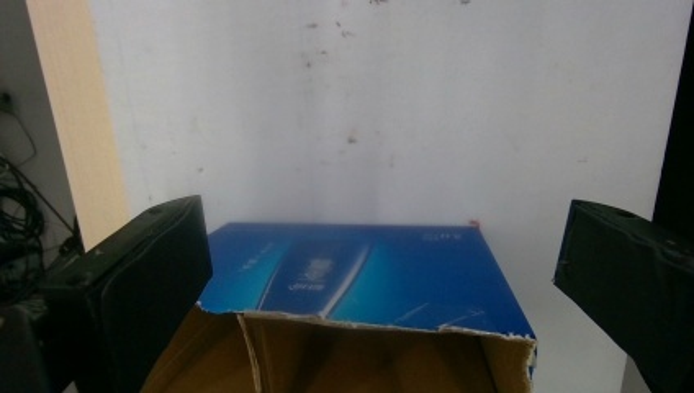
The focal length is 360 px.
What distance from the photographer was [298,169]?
0.34 meters

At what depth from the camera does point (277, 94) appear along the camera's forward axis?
12.74 inches

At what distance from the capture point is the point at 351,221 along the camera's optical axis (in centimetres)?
34.3

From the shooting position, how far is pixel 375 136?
0.32 m

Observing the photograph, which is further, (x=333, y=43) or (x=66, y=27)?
(x=66, y=27)

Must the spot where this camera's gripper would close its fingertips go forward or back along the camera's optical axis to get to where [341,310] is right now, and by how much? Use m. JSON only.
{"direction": "forward", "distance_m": 0.081}

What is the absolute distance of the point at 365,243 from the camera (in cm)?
29.4

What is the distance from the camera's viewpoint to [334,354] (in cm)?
29.9

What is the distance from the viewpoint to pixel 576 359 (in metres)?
0.34

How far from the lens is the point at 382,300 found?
20.3 cm

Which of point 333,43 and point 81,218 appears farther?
point 81,218

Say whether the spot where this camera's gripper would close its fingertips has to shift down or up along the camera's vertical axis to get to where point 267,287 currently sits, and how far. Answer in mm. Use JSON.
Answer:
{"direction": "down", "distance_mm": 49}

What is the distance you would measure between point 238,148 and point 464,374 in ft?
0.90

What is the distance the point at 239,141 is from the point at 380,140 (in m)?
0.14

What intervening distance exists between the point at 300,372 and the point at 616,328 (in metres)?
0.24

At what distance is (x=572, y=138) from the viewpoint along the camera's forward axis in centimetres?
29.4

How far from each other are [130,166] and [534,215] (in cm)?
39.9

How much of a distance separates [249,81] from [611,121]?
1.017ft

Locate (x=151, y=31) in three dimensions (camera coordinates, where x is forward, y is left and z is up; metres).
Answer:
(0.328, 0.182, 0.154)

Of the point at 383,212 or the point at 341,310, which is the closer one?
the point at 341,310

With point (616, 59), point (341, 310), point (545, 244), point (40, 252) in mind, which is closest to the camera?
point (341, 310)

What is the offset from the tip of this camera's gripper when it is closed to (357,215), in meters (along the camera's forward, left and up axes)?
(0.227, 0.000, -0.010)

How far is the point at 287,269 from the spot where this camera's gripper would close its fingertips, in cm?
14.8

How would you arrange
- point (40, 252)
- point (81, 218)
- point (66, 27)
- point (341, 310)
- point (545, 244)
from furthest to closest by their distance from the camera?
1. point (40, 252)
2. point (81, 218)
3. point (66, 27)
4. point (545, 244)
5. point (341, 310)

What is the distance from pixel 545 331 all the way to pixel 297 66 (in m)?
0.34

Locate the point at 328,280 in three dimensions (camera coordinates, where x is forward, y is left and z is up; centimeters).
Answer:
(22.8, 1.2, -5.4)

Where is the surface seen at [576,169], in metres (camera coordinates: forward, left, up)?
(0.299, -0.195, 0.023)
